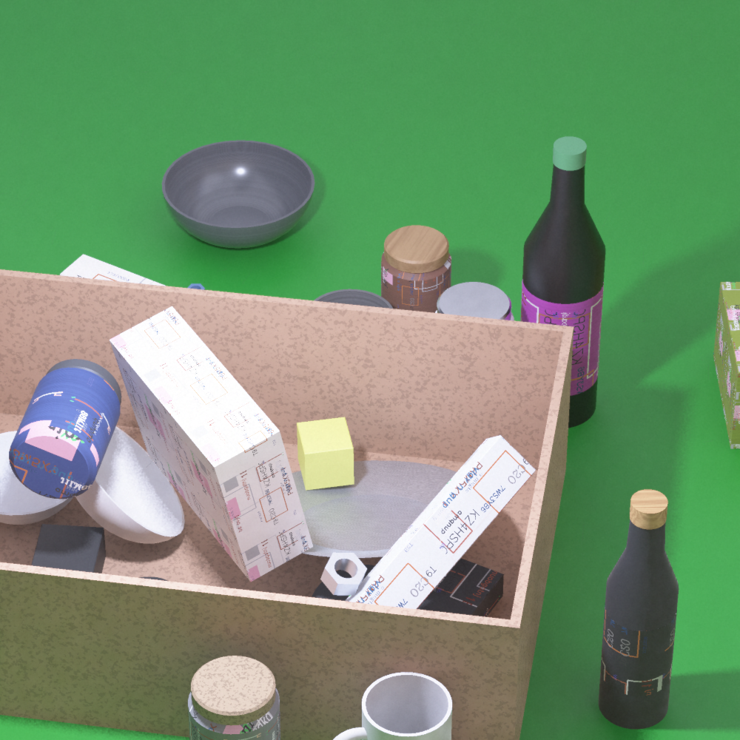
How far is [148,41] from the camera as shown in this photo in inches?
133.00

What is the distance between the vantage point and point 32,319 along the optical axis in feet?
9.094

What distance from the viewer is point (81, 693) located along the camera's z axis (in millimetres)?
2505

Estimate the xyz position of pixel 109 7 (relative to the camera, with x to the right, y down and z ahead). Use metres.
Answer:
(-0.302, -0.420, 3.436)

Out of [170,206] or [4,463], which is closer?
[4,463]

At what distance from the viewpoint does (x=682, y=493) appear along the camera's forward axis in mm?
2764

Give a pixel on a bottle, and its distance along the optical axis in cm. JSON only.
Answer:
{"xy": [568, 273], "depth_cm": 272.2}

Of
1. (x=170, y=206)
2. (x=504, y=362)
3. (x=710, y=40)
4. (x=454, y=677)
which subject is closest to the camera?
(x=454, y=677)

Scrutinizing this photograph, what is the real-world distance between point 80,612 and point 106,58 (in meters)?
1.061

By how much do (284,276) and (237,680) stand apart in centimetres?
72.8

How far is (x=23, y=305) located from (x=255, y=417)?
37.5 centimetres

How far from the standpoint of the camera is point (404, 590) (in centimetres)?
249.8

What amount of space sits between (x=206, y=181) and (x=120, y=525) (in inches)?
23.41

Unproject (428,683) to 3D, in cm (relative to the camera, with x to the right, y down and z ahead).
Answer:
(4.7, 25.6, 242.1)

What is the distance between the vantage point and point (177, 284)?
3.017 metres

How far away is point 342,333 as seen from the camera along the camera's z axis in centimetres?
272.2

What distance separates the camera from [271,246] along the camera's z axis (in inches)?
120.83

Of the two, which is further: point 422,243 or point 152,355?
point 422,243
